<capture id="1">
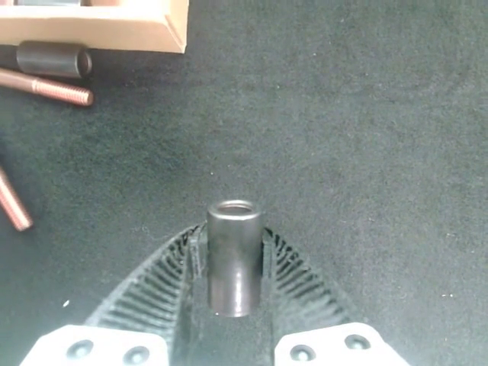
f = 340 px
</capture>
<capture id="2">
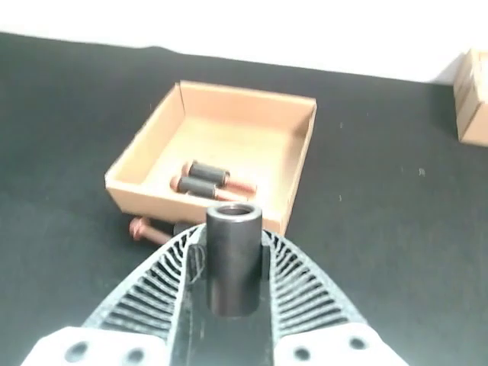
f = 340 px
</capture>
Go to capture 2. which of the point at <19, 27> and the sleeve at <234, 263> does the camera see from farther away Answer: The point at <19, 27>.
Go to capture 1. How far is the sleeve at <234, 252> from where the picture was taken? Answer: ~0.116 m.
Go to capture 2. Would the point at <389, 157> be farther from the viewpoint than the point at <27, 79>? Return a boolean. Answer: False
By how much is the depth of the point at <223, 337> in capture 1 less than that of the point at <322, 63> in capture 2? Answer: 0.264 m.
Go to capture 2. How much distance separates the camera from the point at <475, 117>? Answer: ~0.337 m.
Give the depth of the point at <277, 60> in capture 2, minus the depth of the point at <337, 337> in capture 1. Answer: 0.399 m.
